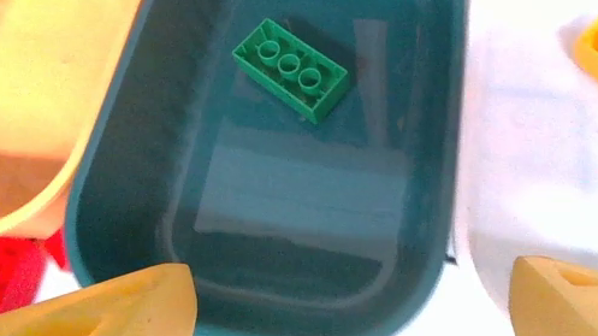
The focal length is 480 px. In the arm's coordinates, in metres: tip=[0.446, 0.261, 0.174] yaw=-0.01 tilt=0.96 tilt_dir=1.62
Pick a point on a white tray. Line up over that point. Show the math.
White tray: at (532, 180)
Spot straight below the gripper: (371, 323)
Gap right in the image ≈ 0.087 m
Gap up in the image ≈ 0.073 m
Image right, in the arm's axes = (cos(yaw), sin(yaw)) = (cos(-0.01), sin(-0.01)) = (1.000, -0.010)
Image up, in the arm's axes = (-sin(yaw), cos(yaw)) = (0.010, 1.000)
Move = gap right · image right + gap up · image up = 0.087 · (1.000, -0.010) + 0.073 · (0.010, 1.000) = (0.088, 0.072) m
Goal = tip + move = (0.446, 0.261) + (0.088, 0.072) = (0.534, 0.333) m
Length of the move = √(0.088² + 0.072²) = 0.114 m
Lined up already (within 0.02 m)? 0.114 ≥ 0.02, so no
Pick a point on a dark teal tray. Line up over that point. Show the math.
Dark teal tray: at (135, 180)
Spot straight below the gripper: (371, 323)
Gap right in the image ≈ -0.120 m
Gap up in the image ≈ 0.071 m
Image right, in the arm's axes = (cos(yaw), sin(yaw)) = (cos(-0.01), sin(-0.01)) = (1.000, -0.010)
Image up, in the arm's axes = (-sin(yaw), cos(yaw)) = (0.010, 1.000)
Move = gap right · image right + gap up · image up = -0.120 · (1.000, -0.010) + 0.071 · (0.010, 1.000) = (-0.119, 0.072) m
Goal = tip + move = (0.446, 0.261) + (-0.119, 0.072) = (0.327, 0.333) m
Length of the move = √((-0.119)² + 0.072²) = 0.139 m
Lined up already (within 0.02 m)? 0.139 ≥ 0.02, so no
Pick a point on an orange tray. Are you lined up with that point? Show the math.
Orange tray: at (27, 22)
Spot straight below the gripper: (371, 323)
Gap right in the image ≈ -0.238 m
Gap up in the image ≈ 0.202 m
Image right, in the arm's axes = (cos(yaw), sin(yaw)) = (cos(-0.01), sin(-0.01)) = (1.000, -0.010)
Image up, in the arm's axes = (-sin(yaw), cos(yaw)) = (0.010, 1.000)
Move = gap right · image right + gap up · image up = -0.238 · (1.000, -0.010) + 0.202 · (0.010, 1.000) = (-0.236, 0.204) m
Goal = tip + move = (0.446, 0.261) + (-0.236, 0.204) = (0.210, 0.465) m
Length of the move = √((-0.236)² + 0.204²) = 0.312 m
Lined up (within 0.02 m)? 0.312 ≥ 0.02, so no
